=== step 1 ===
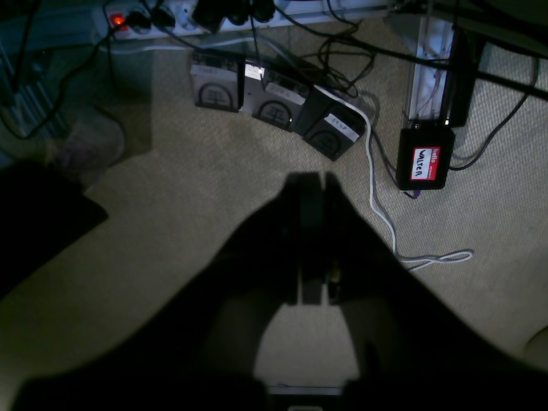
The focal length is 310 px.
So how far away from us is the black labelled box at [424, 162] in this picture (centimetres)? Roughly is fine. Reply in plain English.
About 64 cm from the camera.
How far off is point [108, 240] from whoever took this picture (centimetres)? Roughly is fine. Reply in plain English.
Estimated at 101 cm.
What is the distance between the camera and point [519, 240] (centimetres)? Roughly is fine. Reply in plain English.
83 cm or so.
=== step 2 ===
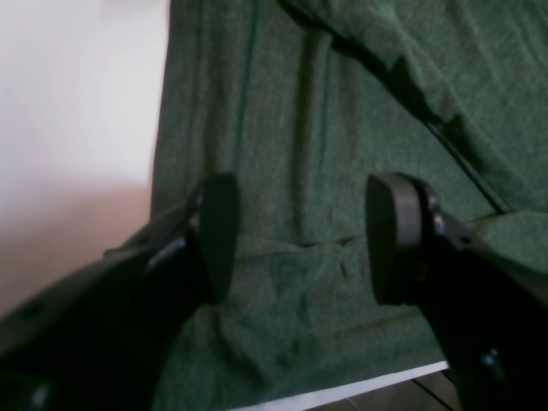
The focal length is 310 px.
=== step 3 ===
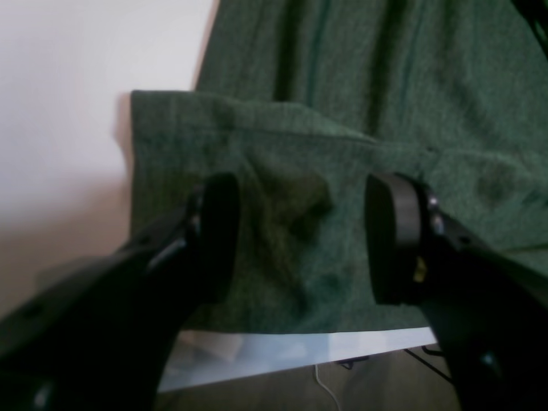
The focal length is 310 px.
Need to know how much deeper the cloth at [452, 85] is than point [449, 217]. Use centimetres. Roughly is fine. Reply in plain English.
That's about 6 cm.
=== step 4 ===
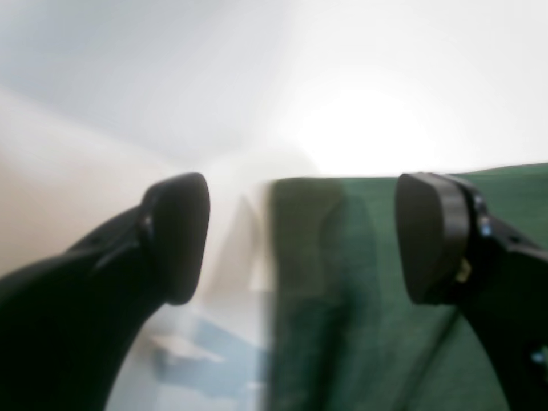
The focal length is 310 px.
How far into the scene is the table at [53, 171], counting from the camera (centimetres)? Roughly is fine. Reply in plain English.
Estimated at 16 cm.
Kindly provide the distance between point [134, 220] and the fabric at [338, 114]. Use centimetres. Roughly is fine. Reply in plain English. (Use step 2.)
I get 12 cm.
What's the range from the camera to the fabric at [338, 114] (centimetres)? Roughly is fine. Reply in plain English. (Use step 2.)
17 cm from the camera.
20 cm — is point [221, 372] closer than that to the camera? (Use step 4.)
Yes
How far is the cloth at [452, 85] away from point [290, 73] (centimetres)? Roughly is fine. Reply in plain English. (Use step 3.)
Around 8 cm.
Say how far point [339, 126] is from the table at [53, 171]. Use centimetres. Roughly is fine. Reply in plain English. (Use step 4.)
It comes to 14 cm.
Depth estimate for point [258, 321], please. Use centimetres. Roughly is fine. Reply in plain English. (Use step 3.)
It's about 13 cm away.
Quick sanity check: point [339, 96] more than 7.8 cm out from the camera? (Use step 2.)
Yes
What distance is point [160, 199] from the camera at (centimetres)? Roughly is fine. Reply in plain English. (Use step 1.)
Maybe 89 cm.
